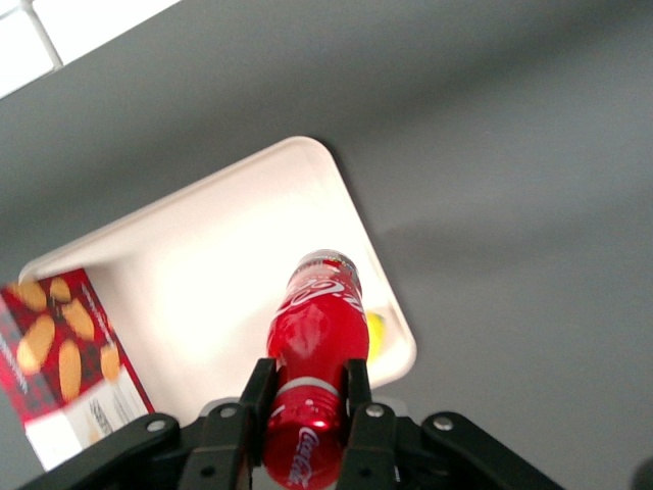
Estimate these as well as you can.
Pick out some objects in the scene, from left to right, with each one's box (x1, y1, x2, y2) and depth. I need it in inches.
- red snack package: [0, 270, 153, 470], 13.2 in
- white plastic tray: [20, 137, 416, 424], 15.8 in
- yellow object: [365, 311, 386, 362], 14.9 in

